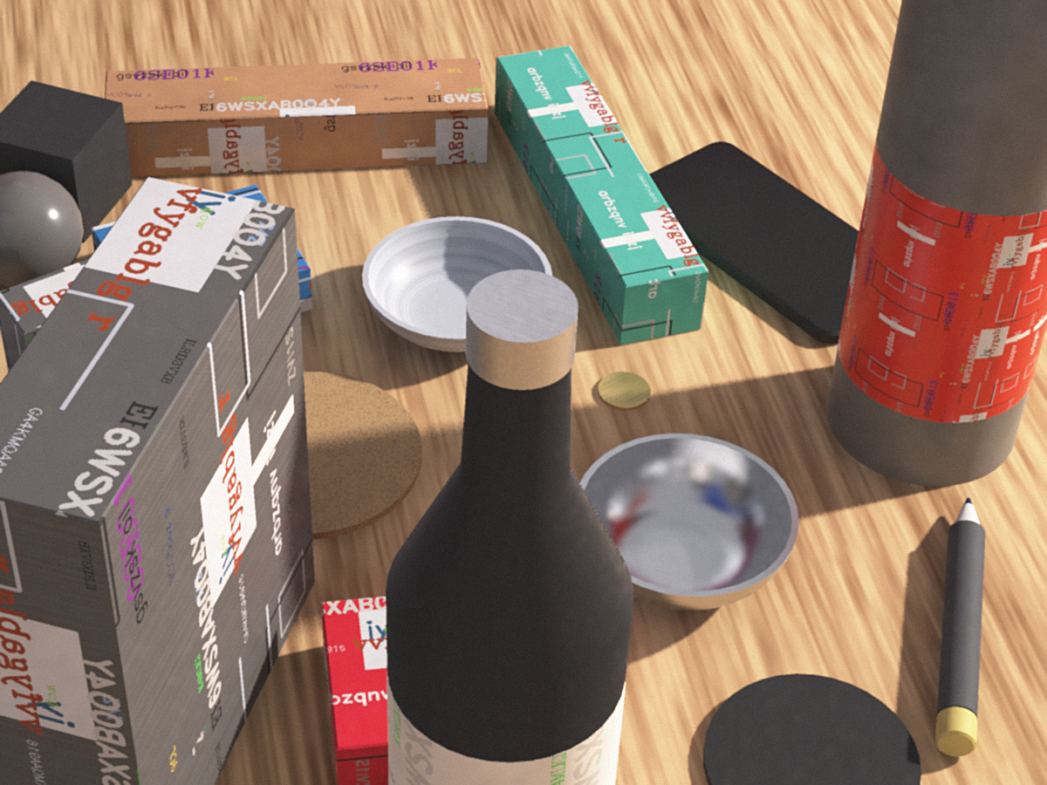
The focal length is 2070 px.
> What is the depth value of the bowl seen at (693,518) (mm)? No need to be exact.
909 millimeters
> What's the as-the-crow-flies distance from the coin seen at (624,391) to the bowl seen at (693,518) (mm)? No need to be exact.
87 millimeters
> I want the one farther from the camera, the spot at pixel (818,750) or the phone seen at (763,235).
The phone seen at (763,235)
